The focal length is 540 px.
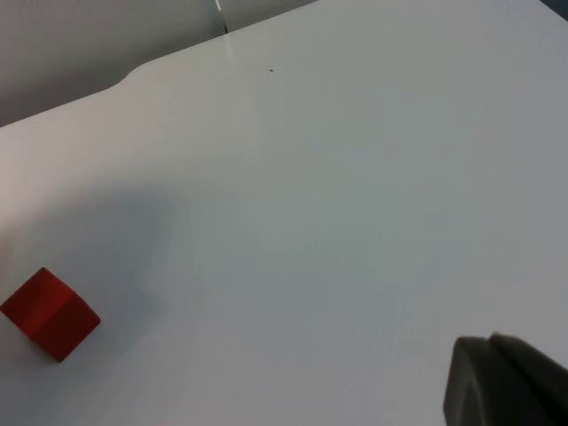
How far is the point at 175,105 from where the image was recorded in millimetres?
672

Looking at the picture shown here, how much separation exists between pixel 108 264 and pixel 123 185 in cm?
10.9

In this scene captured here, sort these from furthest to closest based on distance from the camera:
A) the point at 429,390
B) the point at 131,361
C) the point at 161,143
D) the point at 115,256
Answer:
1. the point at 161,143
2. the point at 115,256
3. the point at 131,361
4. the point at 429,390

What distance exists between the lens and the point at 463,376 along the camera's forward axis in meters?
0.110

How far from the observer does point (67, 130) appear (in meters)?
0.685

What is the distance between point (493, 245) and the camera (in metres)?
0.452

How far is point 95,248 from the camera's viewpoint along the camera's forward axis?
0.546 meters

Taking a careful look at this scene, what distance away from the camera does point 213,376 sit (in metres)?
0.431

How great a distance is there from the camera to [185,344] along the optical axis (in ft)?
1.493

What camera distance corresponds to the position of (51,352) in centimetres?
45.7

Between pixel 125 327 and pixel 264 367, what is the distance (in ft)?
0.450

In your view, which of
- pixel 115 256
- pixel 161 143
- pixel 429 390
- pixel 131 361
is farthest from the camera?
pixel 161 143

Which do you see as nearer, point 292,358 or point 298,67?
point 292,358

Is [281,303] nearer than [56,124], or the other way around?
[281,303]

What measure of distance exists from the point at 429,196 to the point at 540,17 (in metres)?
0.297

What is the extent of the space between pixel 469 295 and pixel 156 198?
12.92 inches

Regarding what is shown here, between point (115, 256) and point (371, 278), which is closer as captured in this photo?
point (371, 278)

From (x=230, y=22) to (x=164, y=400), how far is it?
54.5cm

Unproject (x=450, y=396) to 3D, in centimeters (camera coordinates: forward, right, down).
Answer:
(12.1, 3.7, 3.7)

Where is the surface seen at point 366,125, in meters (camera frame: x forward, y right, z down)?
(0.576, 0.088, -0.110)

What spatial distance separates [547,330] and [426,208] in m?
0.145

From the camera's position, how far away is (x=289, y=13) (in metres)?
0.749

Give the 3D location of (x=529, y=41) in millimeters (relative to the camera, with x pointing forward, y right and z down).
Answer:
(604, 272, -207)
